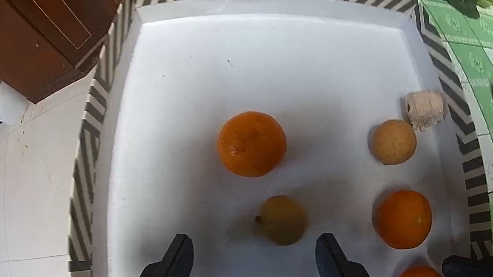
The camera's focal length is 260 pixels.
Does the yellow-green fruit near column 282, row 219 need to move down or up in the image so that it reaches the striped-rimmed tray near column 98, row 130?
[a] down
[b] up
b
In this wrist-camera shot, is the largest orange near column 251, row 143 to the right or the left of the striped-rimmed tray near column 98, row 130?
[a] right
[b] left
a
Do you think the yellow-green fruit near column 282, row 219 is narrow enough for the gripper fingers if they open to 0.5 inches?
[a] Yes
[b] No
b
